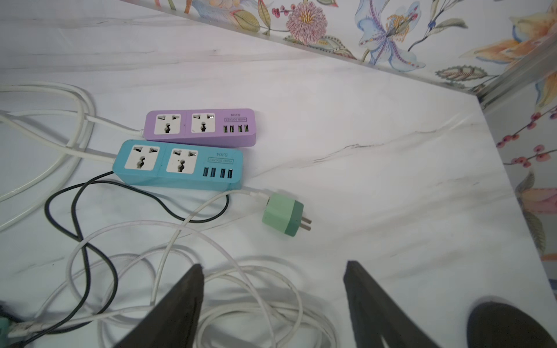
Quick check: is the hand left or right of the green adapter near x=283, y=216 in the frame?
left
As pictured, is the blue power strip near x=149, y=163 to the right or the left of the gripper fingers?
left
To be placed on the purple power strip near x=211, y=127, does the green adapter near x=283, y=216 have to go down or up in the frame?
up
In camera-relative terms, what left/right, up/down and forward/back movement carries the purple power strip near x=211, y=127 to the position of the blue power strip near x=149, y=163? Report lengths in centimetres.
left: 6.9, down: 5.0 and back: 3.6
